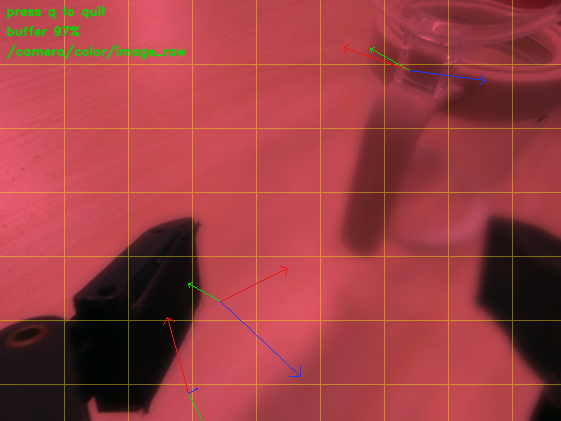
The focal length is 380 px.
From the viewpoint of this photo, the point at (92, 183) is 8.3 inches away.
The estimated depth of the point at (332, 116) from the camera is 10.5 inches.
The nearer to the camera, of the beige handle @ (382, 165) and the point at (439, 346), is the beige handle @ (382, 165).
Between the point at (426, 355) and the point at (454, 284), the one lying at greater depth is the point at (454, 284).
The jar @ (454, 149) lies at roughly 5.7 inches from the camera.
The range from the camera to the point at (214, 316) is 6.3 inches.
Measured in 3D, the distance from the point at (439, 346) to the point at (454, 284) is 1.3 inches.
